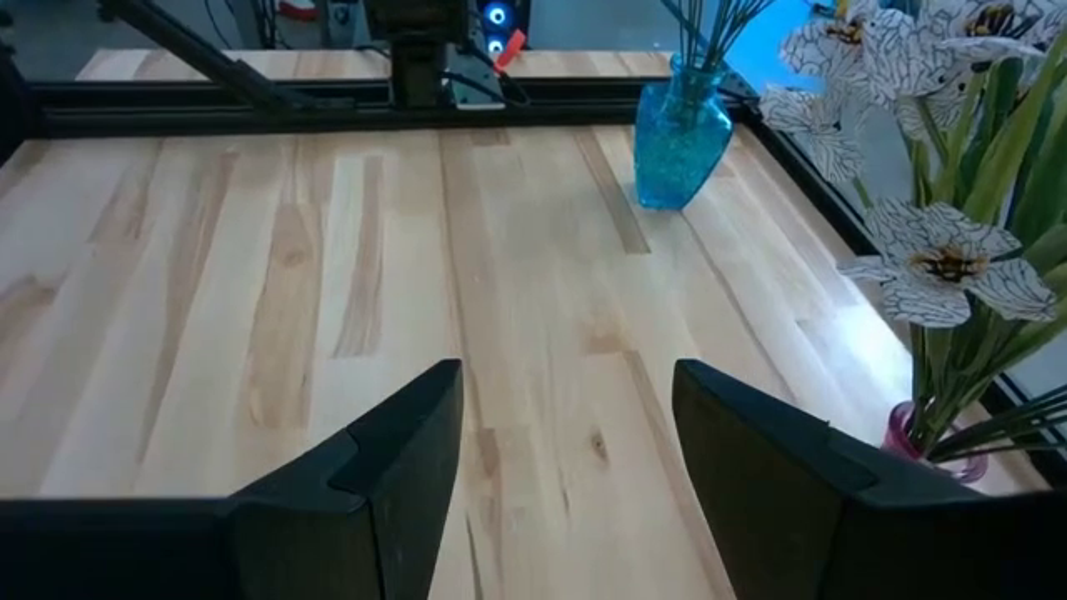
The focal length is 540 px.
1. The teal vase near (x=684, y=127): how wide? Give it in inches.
about 3.0 in
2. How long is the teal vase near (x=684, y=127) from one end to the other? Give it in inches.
about 4.7 in
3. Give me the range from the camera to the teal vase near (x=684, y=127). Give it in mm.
about 435 mm
